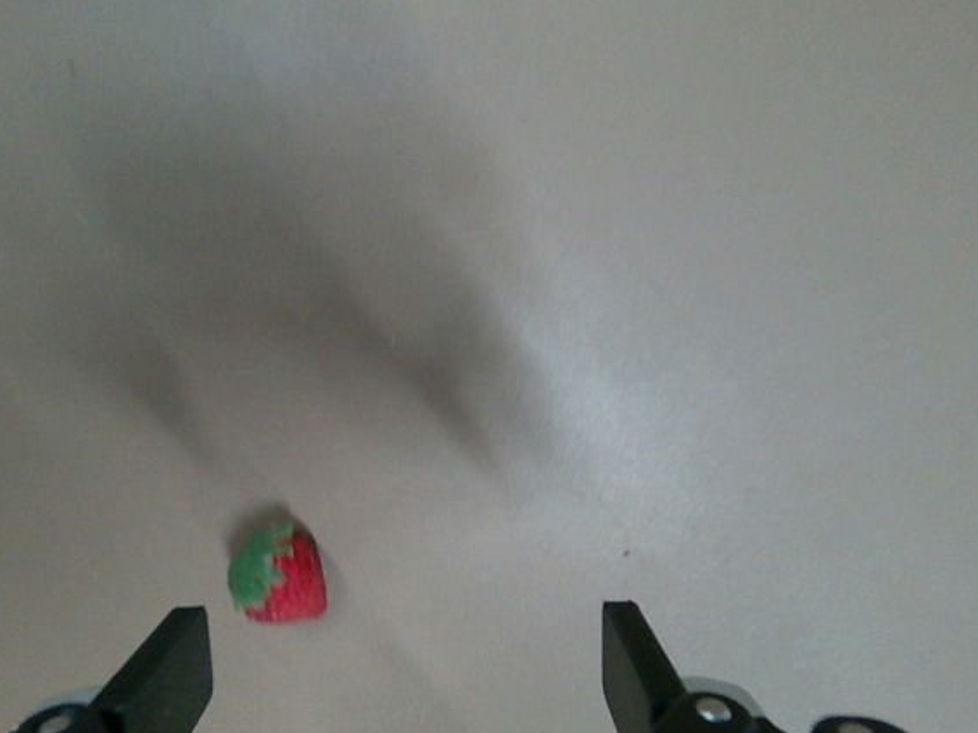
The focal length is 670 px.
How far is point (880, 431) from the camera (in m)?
0.233
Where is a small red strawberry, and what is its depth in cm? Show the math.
Location: (277, 580)
Opposite edges: (264, 529), (285, 622)
Apparent size = √((285 − 264)² + (622 − 529)²) = 95 px
Actual size ≈ 3.1 cm
Distance from the camera = focal length × actual size ÷ apparent size = 670 × 3.1 ÷ 95 = 21.9 cm
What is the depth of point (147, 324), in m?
0.221
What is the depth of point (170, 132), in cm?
21.1
